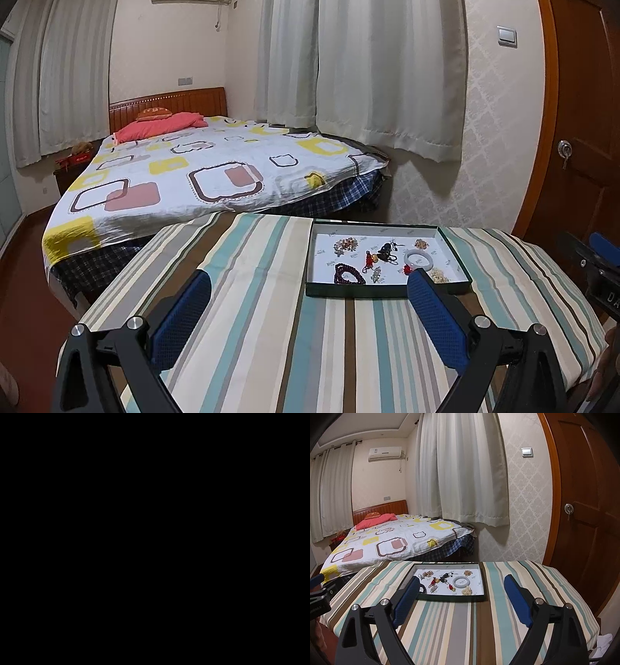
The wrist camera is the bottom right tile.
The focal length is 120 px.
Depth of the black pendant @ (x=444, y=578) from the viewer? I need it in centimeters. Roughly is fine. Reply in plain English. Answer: The distance between the lens and the black pendant @ (x=444, y=578) is 51 centimeters.
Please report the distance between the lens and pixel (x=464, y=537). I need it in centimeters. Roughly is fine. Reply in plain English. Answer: The depth of pixel (x=464, y=537) is 108 centimeters.
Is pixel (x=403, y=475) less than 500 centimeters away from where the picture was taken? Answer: yes
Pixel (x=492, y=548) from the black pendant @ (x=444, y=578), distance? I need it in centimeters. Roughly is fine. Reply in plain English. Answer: The actual distance between pixel (x=492, y=548) and the black pendant @ (x=444, y=578) is close to 70 centimeters.
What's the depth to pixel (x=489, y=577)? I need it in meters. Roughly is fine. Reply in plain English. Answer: The distance between the lens and pixel (x=489, y=577) is 0.49 meters.
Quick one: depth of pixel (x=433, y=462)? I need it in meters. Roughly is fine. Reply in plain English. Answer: The distance from the camera to pixel (x=433, y=462) is 1.18 meters.
